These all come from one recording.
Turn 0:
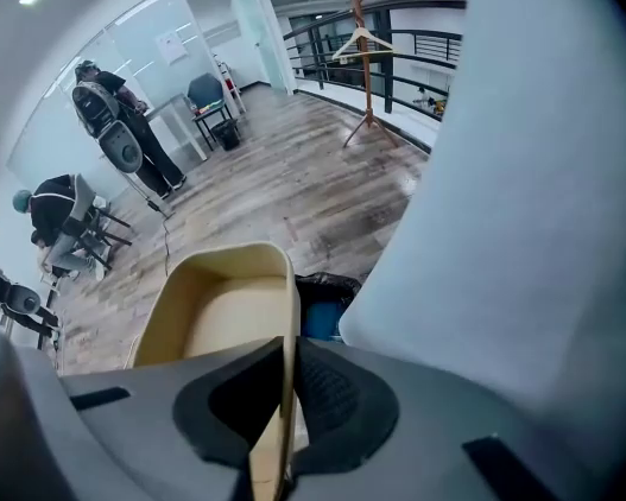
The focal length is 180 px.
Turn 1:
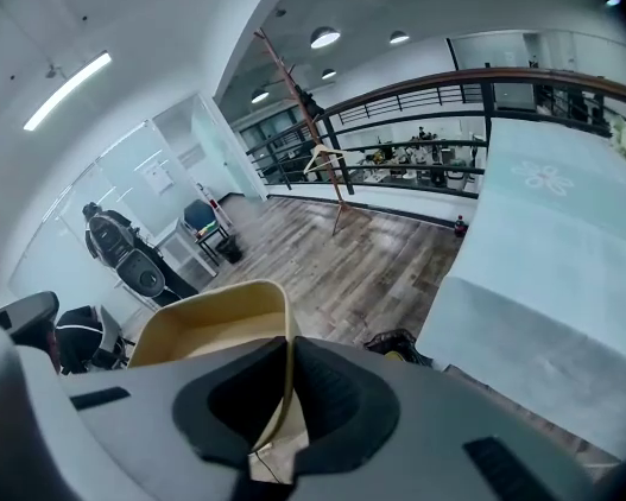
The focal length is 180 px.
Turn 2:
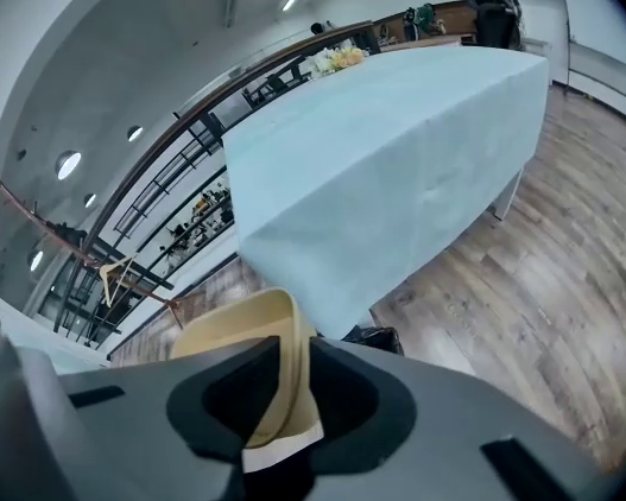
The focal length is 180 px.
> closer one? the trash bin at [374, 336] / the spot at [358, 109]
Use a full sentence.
Of the trash bin at [374, 336] and the spot at [358, 109], the camera is closer to the spot at [358, 109].
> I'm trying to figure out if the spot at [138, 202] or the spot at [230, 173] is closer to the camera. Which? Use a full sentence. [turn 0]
For the spot at [138, 202] versus the spot at [230, 173], closer to the camera is the spot at [230, 173].
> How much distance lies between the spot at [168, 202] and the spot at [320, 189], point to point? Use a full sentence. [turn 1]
The estimated distance from the spot at [320, 189] to the spot at [168, 202] is 2406 mm.
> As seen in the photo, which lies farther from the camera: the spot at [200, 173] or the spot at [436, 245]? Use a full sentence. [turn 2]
Checking the spot at [200, 173] against the spot at [436, 245], the farther from the camera turns out to be the spot at [200, 173].
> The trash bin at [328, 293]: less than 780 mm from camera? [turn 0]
yes
